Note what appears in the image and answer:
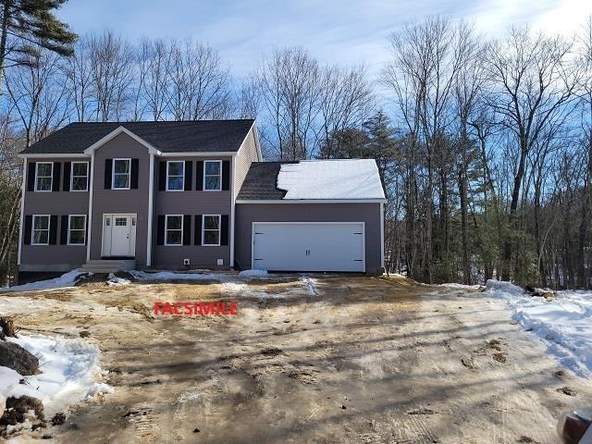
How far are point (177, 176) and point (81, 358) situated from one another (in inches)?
565

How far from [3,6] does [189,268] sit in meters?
10.5

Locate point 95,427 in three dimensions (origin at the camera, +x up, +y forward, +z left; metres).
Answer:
(-1.82, 3.99, 1.78)

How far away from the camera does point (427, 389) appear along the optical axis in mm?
5141

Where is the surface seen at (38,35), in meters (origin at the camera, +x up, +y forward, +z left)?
(5.13, 12.39, 7.09)

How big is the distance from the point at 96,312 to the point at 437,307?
7.44 meters

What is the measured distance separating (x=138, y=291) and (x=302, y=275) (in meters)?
6.82

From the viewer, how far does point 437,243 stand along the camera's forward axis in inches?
1224

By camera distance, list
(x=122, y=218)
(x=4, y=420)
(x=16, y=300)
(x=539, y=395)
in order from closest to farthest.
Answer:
(x=4, y=420) → (x=539, y=395) → (x=16, y=300) → (x=122, y=218)

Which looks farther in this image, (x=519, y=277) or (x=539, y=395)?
(x=519, y=277)

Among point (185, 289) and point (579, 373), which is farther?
point (185, 289)

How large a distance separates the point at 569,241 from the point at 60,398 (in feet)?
108

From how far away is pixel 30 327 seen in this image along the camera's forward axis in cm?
729

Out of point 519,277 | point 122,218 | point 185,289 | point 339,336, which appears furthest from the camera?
point 519,277

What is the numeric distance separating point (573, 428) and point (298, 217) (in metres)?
16.9

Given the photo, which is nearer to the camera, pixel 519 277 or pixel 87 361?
pixel 87 361

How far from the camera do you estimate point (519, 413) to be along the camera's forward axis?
444 cm

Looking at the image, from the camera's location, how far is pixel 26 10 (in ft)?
38.9

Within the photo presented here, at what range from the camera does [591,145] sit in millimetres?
25953

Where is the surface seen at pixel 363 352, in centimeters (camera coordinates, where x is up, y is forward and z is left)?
(-195, 670, -101)

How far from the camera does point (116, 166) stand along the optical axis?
62.0 feet

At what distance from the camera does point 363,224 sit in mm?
18500

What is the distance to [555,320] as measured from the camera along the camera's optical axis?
8156mm
